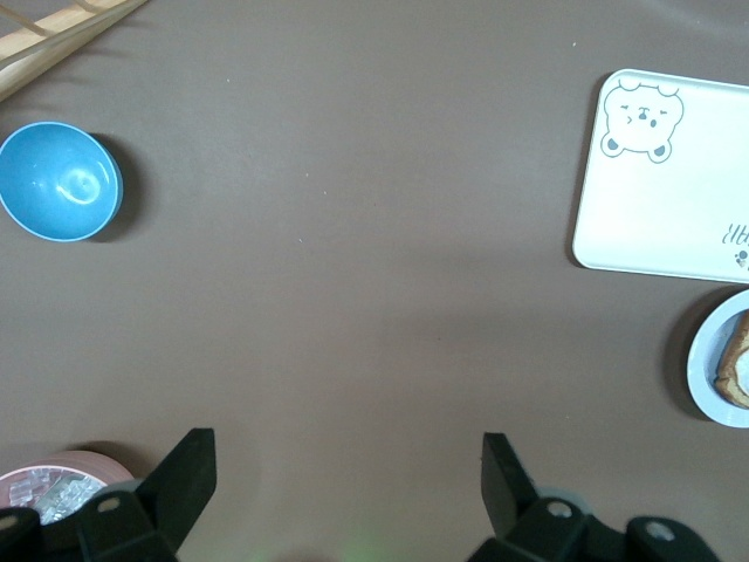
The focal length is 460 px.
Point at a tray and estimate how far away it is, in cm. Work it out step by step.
Location: (664, 201)
Edges: (659, 275), (678, 76)
Apparent span = sqrt((678 - 659)**2 + (275 - 76)**2) = 200 px
True span ~ 27.2 cm
Distance = focal length * true span / apparent span = 460 * 27.2 / 200 = 62.6 cm
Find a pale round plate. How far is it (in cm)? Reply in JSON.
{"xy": [714, 334], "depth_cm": 65.8}
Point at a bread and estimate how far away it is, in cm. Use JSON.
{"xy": [727, 379], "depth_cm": 67.1}
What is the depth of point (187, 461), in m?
0.130
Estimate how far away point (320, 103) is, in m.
0.576
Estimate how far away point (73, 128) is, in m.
0.504
